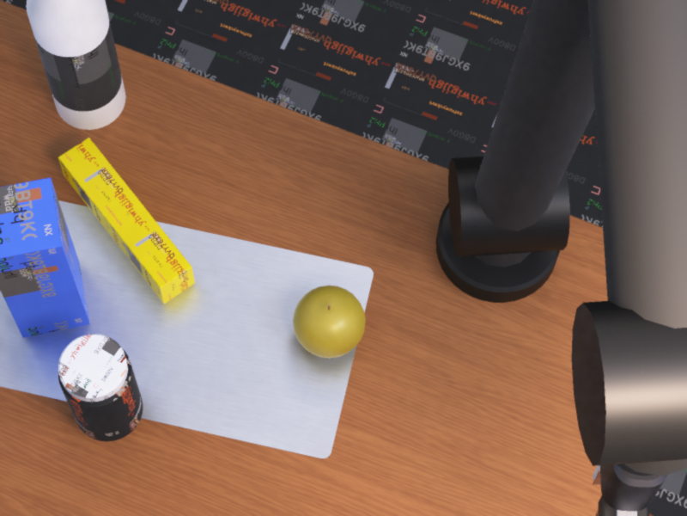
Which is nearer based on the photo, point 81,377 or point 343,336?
point 81,377

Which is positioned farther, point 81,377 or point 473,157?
point 473,157

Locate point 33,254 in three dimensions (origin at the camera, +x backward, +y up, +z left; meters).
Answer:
(-1.426, 0.003, 0.279)

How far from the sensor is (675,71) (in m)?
0.903

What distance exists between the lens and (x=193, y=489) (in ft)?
5.037

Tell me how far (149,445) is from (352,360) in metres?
0.218

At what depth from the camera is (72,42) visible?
153.2 centimetres

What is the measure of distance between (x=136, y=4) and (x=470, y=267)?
1186mm

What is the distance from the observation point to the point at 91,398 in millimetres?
1435

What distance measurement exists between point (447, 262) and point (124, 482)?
39.0cm

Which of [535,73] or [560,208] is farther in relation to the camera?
[560,208]

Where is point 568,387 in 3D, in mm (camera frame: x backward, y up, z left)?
(-1584, -130, -225)

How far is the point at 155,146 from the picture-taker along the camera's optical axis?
5.529 feet

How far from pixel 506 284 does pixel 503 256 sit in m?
0.032

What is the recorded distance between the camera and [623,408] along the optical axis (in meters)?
0.887

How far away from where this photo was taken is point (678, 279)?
900mm

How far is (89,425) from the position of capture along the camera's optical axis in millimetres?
1505
